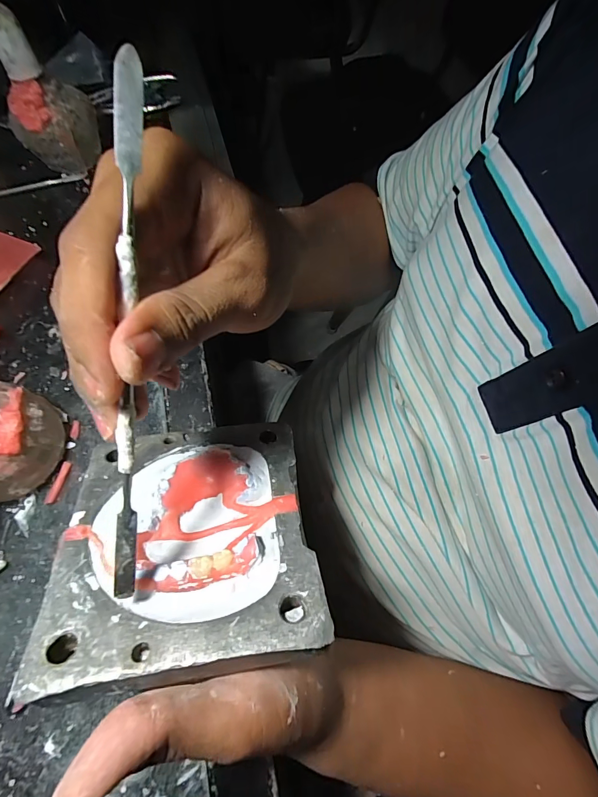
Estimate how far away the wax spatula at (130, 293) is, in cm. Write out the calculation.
Endpoints: (130, 45), (130, 597)
Physical span ≈ 19.1 cm
Span in pixels = 597 - 45 = 552 px
Focal length ≈ 390 px
Distance from the camera = focal length * physical span / span in pixels = 390 * 19.1 / 552 = 13.5 cm
